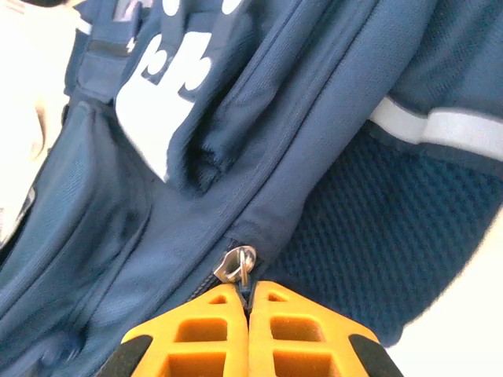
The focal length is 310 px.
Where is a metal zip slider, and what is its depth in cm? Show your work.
Position in the image: (238, 263)
Edges: (229, 282), (241, 245)
Size in the image = sqrt((241 - 229)^2 + (282 - 245)^2) = 39 px
Physical size ≈ 1.1 cm
Distance from the camera = focal length * physical size / size in the image = 310 * 1.1 / 39 = 8.7 cm
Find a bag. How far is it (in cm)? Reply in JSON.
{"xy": [308, 145], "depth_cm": 9.4}
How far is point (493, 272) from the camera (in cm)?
15.5
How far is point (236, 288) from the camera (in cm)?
8.5
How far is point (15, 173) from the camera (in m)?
0.55
